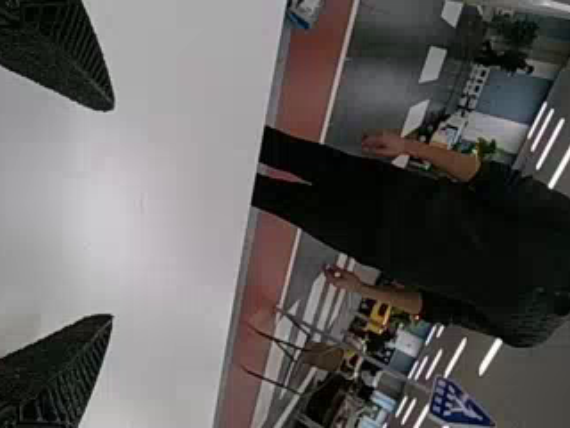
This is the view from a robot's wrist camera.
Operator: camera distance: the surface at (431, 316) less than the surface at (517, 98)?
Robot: yes
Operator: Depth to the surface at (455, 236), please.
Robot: 1.12 meters
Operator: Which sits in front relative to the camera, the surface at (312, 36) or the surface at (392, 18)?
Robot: the surface at (312, 36)
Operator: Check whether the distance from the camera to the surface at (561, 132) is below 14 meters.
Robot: yes
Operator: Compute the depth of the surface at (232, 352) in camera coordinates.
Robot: 3.17 meters
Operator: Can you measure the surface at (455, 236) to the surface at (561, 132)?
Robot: 6.98 meters
